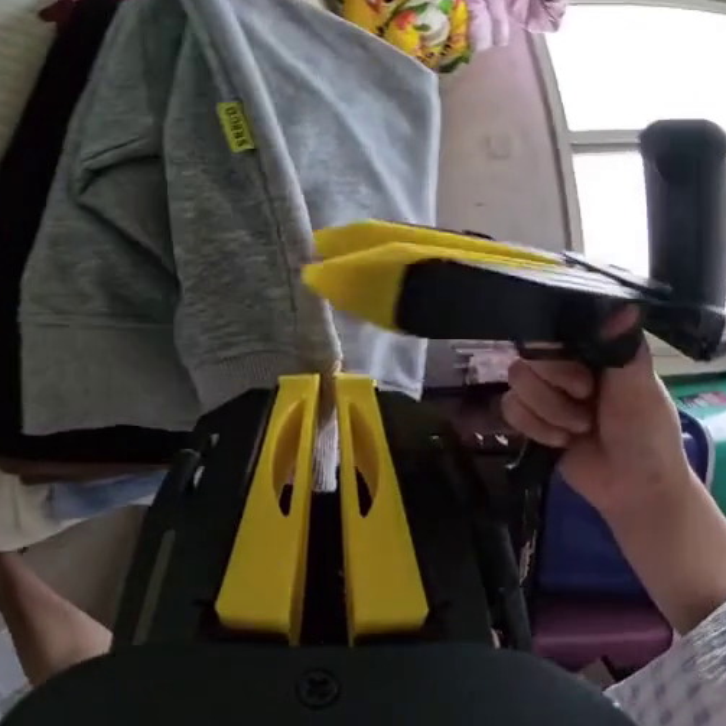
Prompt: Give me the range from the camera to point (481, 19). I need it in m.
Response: 0.896

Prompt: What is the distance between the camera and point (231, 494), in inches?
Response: 3.1

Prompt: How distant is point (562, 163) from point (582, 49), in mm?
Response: 670

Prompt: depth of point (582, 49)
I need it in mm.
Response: 1293

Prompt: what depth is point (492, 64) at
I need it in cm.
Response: 120.4

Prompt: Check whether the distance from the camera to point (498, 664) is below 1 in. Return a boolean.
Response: False

